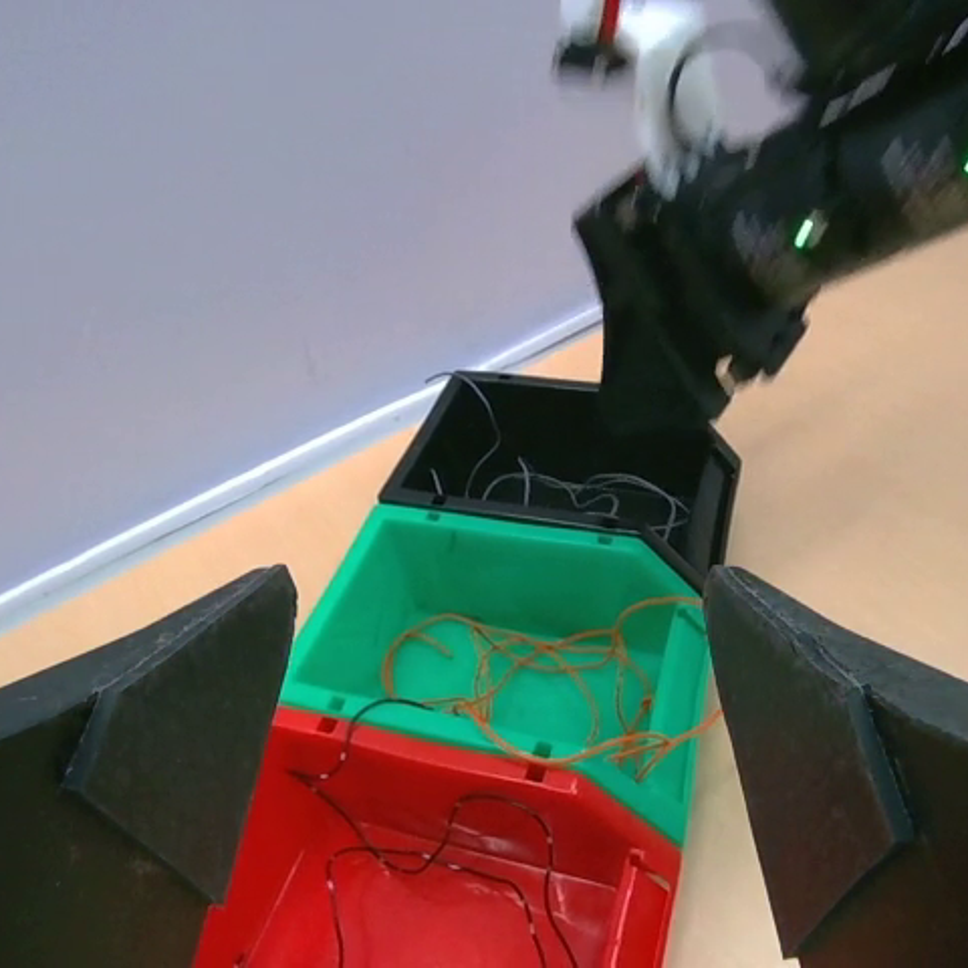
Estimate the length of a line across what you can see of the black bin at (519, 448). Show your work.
Real size ≈ 17.7 cm
Opposite edges: (425, 425), (730, 510)
Apparent size = √((730 − 425)² + (510 − 425)²) = 317 px
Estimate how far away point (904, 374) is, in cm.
57.0
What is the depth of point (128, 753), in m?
0.090
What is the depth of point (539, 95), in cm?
54.8
